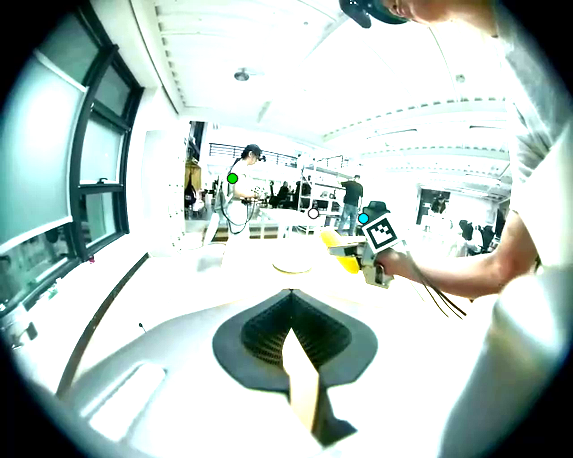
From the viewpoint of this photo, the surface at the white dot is 11.6 feet away.
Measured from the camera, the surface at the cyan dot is 7.3 feet away.
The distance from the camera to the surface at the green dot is 4.3 feet.
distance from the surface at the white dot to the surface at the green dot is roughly 8.4 feet
